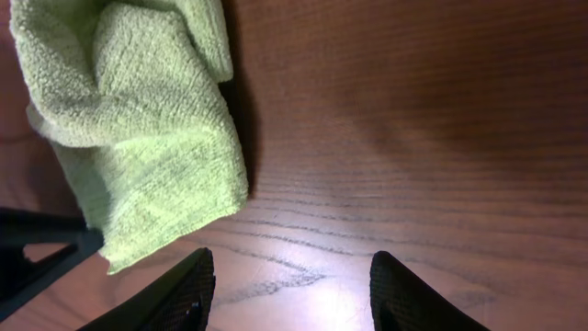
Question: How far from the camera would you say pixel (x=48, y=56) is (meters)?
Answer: 0.168

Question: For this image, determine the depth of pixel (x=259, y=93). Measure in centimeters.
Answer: 18.4

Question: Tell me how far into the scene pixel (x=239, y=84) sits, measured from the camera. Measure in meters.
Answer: 0.189

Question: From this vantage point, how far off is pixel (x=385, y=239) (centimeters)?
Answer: 16.2

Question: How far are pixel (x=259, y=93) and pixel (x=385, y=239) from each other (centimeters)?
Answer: 11.2

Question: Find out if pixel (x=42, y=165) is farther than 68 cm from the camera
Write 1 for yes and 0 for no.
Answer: 0

